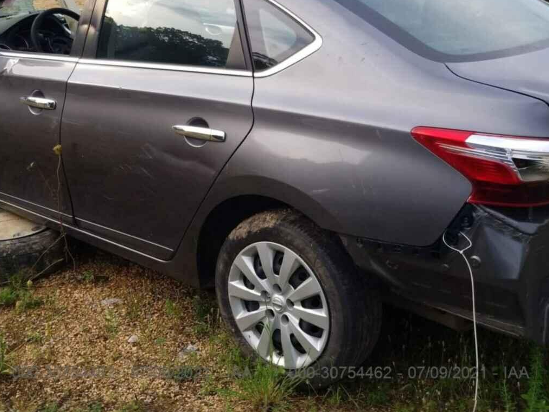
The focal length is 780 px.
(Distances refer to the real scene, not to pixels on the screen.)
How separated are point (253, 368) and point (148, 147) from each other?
99cm

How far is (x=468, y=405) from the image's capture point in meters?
2.92

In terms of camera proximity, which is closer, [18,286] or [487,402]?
[487,402]

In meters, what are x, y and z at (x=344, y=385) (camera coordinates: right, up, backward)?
(0.27, -0.69, -3.03)

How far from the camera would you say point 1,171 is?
396 centimetres

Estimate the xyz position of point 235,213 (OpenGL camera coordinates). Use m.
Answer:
(-0.15, -0.03, -3.09)

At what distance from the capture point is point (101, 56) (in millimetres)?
3423

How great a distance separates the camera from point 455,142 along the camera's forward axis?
2.37 metres

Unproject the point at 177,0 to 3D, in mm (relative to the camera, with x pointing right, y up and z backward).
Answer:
(-408, 864, -3244)

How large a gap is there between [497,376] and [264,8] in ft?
5.54

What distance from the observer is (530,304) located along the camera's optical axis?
95.0 inches

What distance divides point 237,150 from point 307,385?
0.93m

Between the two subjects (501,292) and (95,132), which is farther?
(95,132)

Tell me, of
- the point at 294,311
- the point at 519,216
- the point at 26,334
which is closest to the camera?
the point at 519,216

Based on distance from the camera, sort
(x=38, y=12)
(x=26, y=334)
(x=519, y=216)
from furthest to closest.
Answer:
(x=38, y=12) → (x=26, y=334) → (x=519, y=216)

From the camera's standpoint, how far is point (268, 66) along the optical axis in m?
2.88

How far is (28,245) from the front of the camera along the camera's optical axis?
156 inches

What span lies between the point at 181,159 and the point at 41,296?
1.29 m

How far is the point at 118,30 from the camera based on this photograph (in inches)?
134

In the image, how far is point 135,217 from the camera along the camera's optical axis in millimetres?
3361

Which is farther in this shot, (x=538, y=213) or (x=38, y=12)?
(x=38, y=12)

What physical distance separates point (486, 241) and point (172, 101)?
4.50 ft

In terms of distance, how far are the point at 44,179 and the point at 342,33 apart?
1.74m
